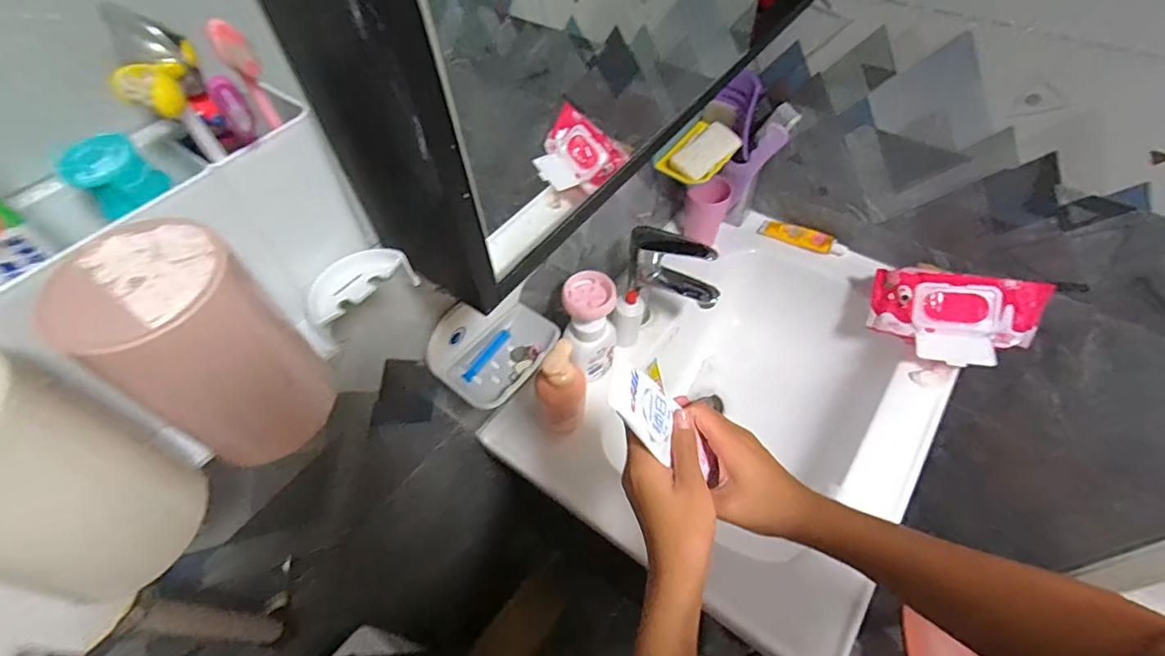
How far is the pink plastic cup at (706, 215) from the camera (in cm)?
84.6
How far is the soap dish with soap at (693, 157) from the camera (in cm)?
76.0
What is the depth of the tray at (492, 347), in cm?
57.0
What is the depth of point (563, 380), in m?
0.62
